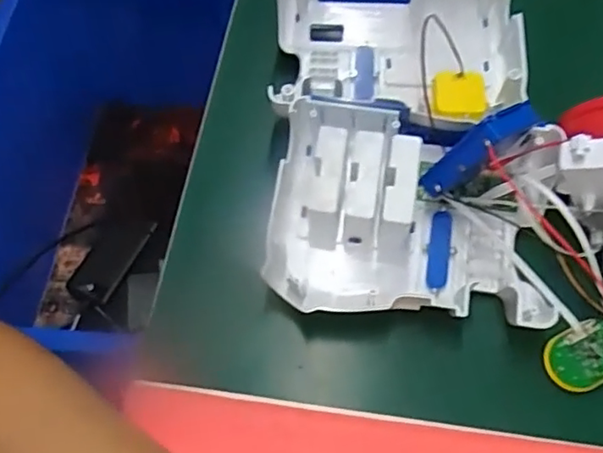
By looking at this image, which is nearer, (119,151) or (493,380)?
(493,380)

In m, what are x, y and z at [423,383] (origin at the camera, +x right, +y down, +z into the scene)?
(0.093, 0.120, 0.455)

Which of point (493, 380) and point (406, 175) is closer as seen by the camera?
point (406, 175)

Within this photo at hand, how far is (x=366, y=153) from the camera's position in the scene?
0.377m

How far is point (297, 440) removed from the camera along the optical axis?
34.7 centimetres

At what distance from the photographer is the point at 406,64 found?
475 mm

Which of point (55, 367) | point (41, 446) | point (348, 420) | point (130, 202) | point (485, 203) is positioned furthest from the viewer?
point (130, 202)

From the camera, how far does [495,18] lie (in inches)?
18.90

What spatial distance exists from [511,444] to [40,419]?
0.260 meters

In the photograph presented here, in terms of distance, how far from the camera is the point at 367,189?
1.219 ft

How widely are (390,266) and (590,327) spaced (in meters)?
0.129

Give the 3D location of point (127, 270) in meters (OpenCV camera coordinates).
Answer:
(-0.247, 0.062, 0.841)

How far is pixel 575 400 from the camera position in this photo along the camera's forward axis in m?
0.396

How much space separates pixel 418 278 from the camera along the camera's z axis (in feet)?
1.312

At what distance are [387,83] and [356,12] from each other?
7.8 centimetres

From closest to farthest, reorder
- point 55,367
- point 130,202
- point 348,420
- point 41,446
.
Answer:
point 41,446 → point 55,367 → point 348,420 → point 130,202

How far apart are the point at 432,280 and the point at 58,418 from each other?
0.240 metres

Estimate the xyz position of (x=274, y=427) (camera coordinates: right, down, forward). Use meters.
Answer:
(-0.016, 0.119, 0.351)

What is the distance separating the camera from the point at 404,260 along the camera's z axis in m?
0.405

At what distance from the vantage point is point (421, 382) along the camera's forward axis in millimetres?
455

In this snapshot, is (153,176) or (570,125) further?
(153,176)

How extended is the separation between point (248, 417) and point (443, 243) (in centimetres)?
17.2

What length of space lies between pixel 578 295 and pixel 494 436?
0.110 meters
